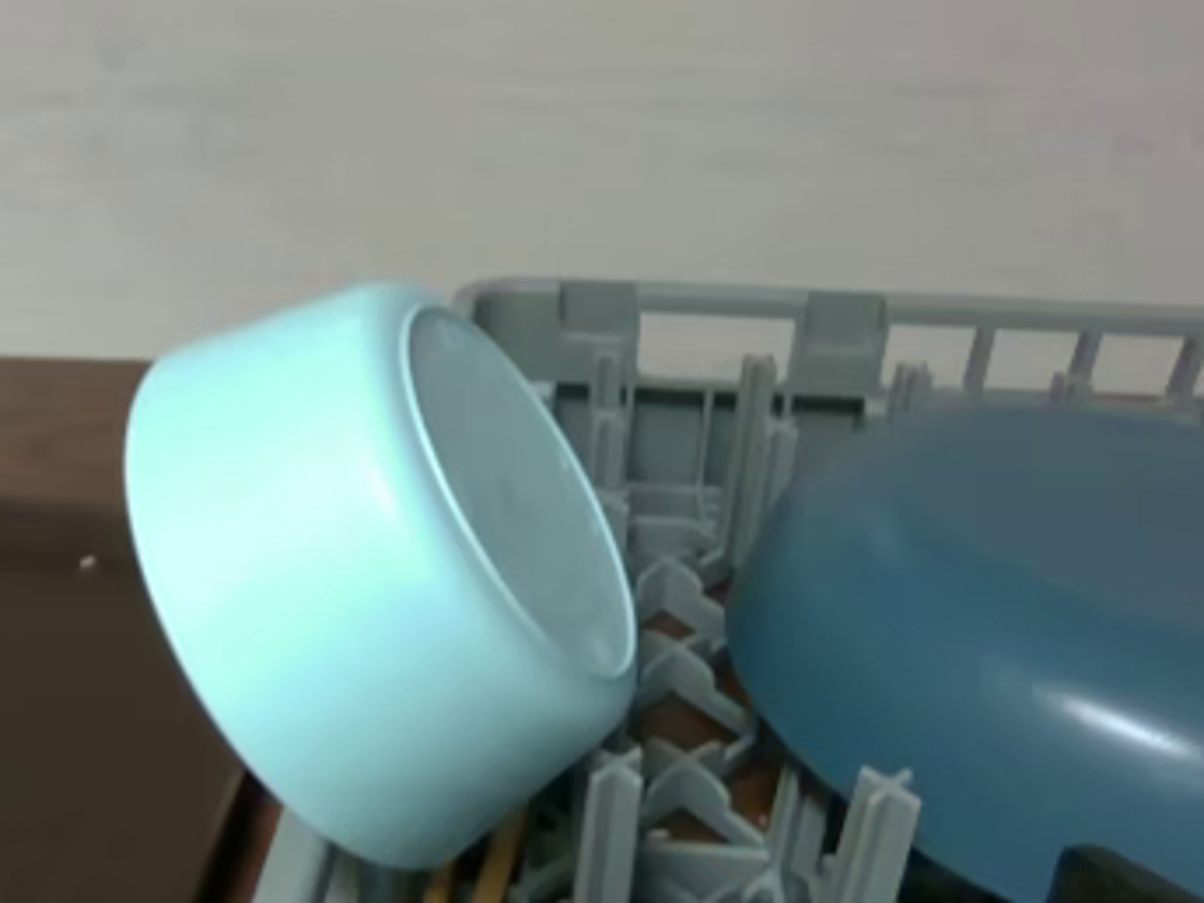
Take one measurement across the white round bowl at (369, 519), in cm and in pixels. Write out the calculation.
Real size ~ 10.1 cm
Edges: (246, 331), (515, 802)
Apparent size = sqrt((515 - 246)**2 + (802 - 331)**2) = 542 px
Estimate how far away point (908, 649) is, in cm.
24.7
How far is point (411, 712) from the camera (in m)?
0.188
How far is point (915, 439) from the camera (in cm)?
31.2
